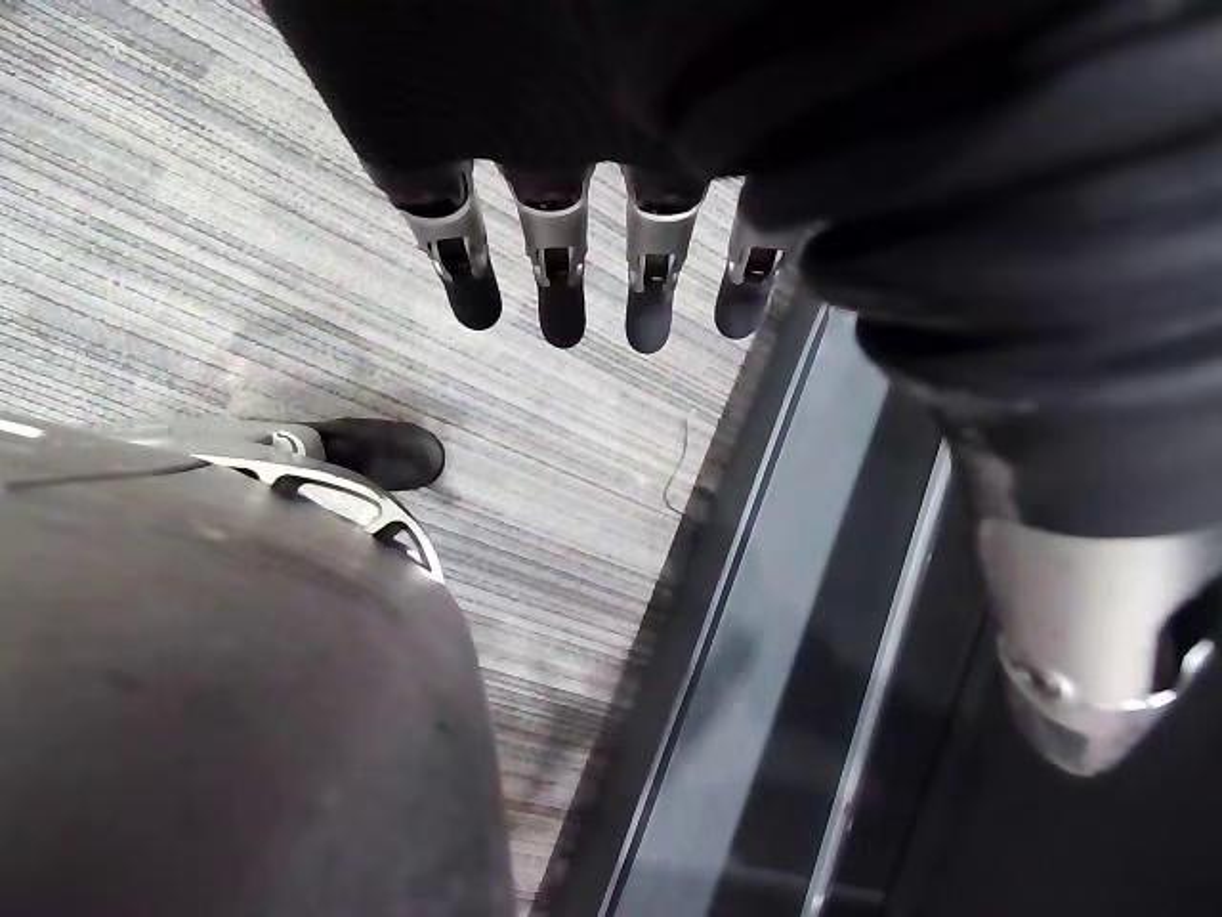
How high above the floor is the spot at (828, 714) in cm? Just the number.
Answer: 14.4
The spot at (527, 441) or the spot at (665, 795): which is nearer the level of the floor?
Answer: spot at (527, 441)
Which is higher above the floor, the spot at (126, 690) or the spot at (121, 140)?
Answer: spot at (126, 690)
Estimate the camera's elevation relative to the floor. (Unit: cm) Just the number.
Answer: 60.4
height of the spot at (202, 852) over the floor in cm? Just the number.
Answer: 52.1
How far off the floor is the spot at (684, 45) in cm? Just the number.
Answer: 55.0
